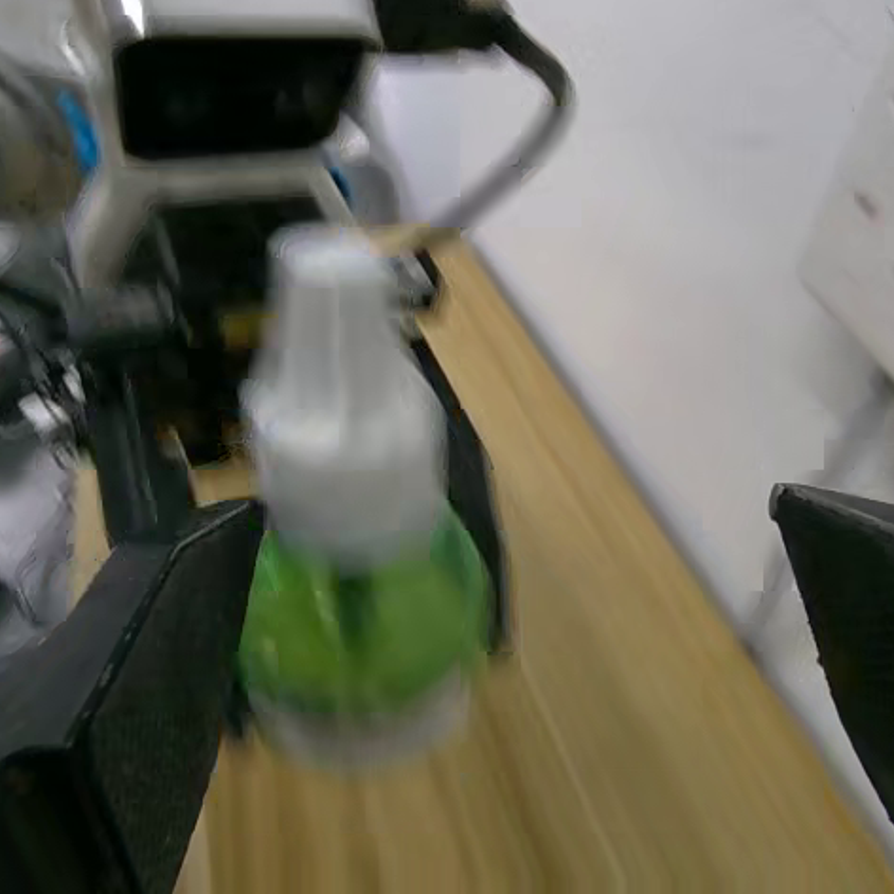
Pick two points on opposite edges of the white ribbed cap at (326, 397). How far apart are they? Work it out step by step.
Actual span ≈ 2.5 cm
Edge pixels: (246, 413), (423, 379)
Apparent span = √((423 - 246)² + (413 - 379)²) = 180 px
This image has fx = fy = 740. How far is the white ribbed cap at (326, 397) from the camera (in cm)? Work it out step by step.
Distance = focal length × actual span / apparent span = 740 × 2.5 / 180 = 10.3 cm
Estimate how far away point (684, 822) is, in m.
0.279
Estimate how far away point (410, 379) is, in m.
0.101
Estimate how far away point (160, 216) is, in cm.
14.8
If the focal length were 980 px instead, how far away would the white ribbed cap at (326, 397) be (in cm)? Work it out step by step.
Distance = focal length × actual span / apparent span = 980 × 2.5 / 180 = 13.6 cm
